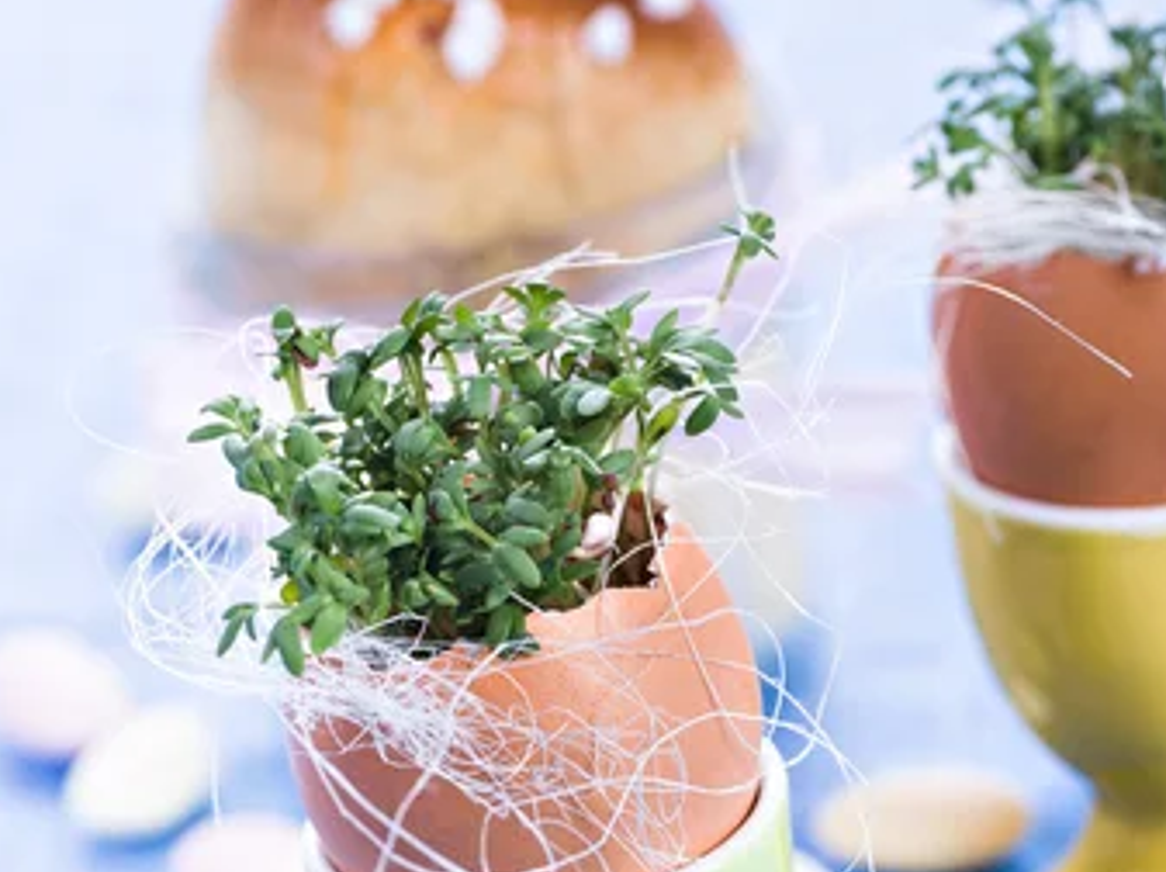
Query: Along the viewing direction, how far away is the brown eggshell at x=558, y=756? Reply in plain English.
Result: Close to 45.7 cm.
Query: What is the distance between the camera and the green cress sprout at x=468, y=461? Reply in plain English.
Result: 45.9 cm from the camera.
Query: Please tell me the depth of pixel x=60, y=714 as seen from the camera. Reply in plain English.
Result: Roughly 64.2 cm from the viewpoint.
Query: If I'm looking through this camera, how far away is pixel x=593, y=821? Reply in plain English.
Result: 46.2 cm from the camera.
